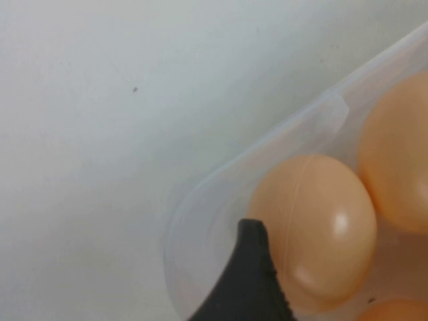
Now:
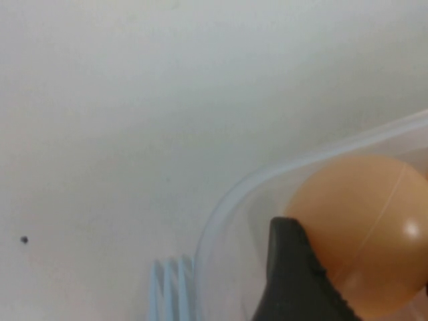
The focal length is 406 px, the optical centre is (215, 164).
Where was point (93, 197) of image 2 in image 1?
[58, 297]
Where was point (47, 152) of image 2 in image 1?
[12, 268]
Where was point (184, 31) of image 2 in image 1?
[100, 132]
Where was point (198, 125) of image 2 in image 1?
[131, 208]
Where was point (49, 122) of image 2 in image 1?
[8, 241]
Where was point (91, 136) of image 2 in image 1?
[45, 243]
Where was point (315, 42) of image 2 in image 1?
[208, 111]
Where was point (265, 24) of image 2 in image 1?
[164, 108]
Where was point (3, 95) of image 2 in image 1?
out of view
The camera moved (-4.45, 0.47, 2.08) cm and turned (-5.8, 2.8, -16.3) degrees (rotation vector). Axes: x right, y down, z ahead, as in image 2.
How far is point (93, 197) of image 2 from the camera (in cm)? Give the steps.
Same point in image 1: (58, 297)
Lens distortion: small
Without the rotation = (58, 297) rotated by (5.8, -2.8, 16.3) degrees = (13, 204)
Parallax in x = 13 - 93 = -80 px
Pixels from centre = 13 - 215 = -202 px
Depth = (focal length * move right - pixels from centre * move ahead) / parallax = (406 * (-4.45) - (-202) * 2.08) / (-80) = (-1806.7 - (-420.16)) / (-80) = -1386.54 / (-80) = 17.3 cm
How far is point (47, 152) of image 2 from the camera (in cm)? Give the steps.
Same point in image 1: (12, 268)
Lens distortion: small
Without the rotation = (12, 268) rotated by (5.8, -2.8, 16.3) degrees = (-26, 164)
Parallax in x = -26 - 47 = -73 px
Pixels from centre = -26 - 215 = -241 px
Depth = (focal length * move right - pixels from centre * move ahead) / parallax = (406 * (-4.45) - (-241) * 2.08) / (-73) = (-1806.7 - (-501.28)) / (-73) = -1305.42 / (-73) = 17.9 cm
